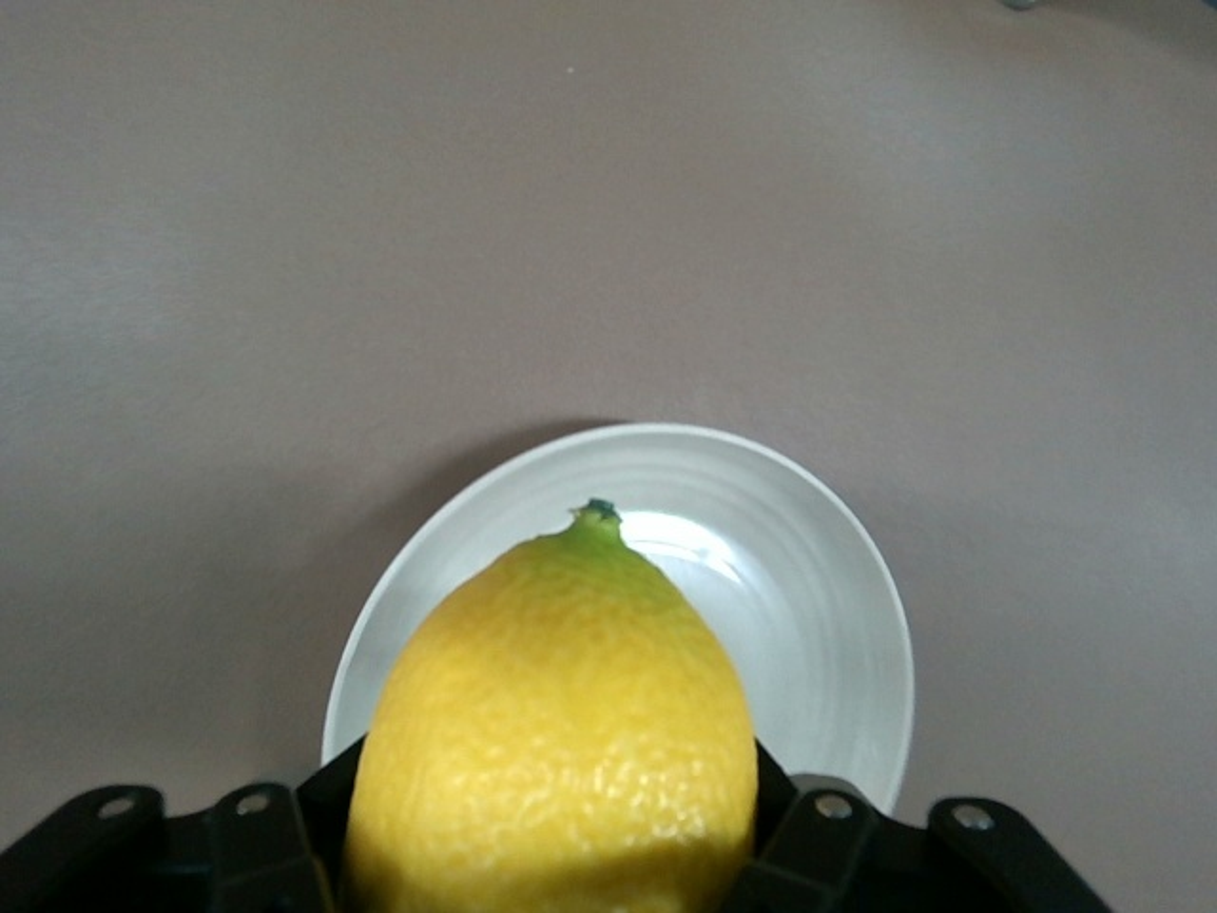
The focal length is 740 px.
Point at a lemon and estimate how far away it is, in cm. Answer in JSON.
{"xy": [560, 759], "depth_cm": 9.4}
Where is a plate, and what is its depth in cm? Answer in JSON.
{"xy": [774, 562], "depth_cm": 25.5}
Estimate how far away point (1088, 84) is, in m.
0.30
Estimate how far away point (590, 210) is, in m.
0.24
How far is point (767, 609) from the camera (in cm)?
25.9
